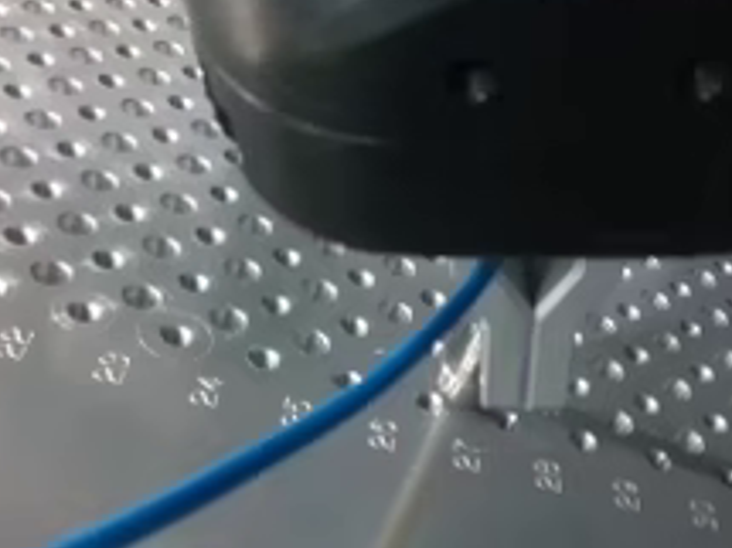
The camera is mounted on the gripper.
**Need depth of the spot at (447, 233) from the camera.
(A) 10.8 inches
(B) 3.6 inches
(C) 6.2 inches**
B

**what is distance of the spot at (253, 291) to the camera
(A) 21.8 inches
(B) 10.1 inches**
B

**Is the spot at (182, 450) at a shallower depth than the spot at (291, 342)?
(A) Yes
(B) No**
A

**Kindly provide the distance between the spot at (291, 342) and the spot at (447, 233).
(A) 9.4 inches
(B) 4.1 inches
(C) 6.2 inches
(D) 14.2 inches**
C

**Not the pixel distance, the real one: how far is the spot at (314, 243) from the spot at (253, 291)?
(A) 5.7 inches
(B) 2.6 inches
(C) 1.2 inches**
C

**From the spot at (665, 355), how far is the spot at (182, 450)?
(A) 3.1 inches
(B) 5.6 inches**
B

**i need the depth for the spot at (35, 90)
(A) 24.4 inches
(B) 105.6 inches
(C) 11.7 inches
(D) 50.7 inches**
C

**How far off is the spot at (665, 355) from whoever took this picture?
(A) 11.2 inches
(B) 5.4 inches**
A

